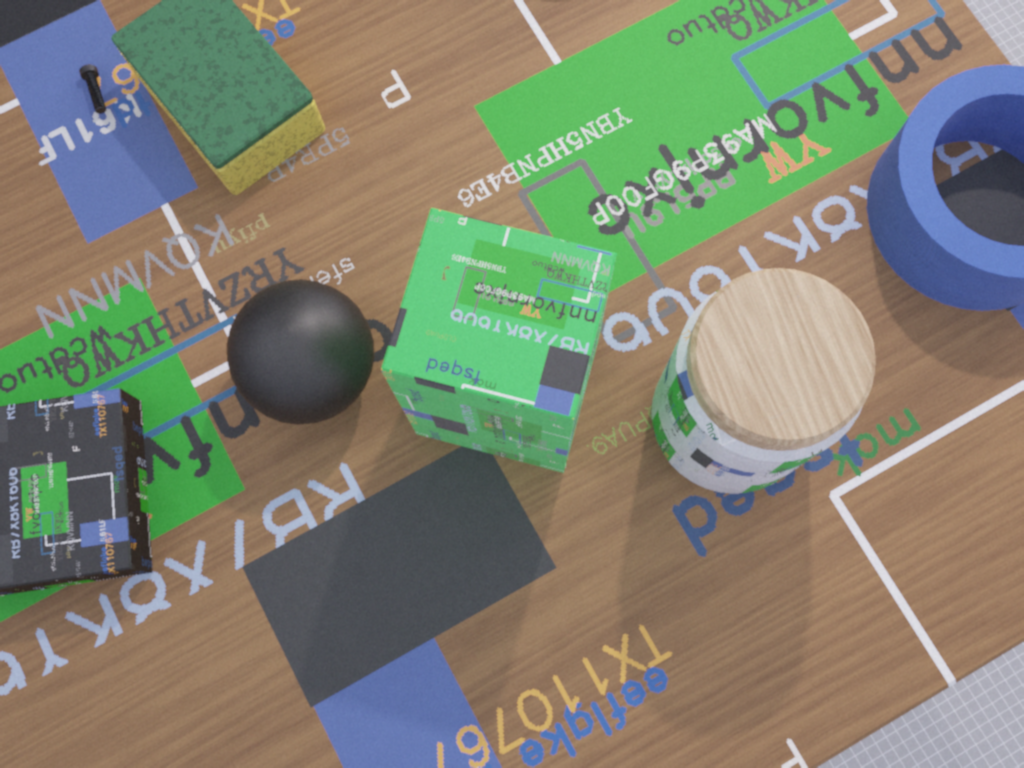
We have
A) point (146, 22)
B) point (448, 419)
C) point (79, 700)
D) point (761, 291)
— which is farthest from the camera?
point (146, 22)

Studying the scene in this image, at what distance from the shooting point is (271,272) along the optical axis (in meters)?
0.529

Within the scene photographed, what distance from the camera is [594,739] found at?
1.553ft

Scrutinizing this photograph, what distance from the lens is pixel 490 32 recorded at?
55.9 cm

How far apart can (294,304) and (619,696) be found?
0.228 metres

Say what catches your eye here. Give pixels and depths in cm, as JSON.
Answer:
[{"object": "bolt", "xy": [93, 87], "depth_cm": 54.8}, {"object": "ball", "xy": [300, 352], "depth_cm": 45.2}]

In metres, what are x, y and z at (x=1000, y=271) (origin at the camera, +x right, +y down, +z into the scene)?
(0.219, -0.050, 0.472)

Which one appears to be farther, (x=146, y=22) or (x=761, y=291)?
(x=146, y=22)

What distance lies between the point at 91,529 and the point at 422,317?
0.196 m

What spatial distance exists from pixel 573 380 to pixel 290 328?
13.8 centimetres

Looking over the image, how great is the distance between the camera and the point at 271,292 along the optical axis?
0.465 m

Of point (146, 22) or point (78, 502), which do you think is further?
point (146, 22)

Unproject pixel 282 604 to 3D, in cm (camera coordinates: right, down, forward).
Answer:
(-10.7, 10.3, 49.0)

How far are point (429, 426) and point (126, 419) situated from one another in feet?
0.468

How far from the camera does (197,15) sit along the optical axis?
52.3cm

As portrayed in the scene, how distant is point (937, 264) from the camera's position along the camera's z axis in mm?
489

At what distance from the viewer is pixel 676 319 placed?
1.704 feet

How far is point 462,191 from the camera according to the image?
538 millimetres
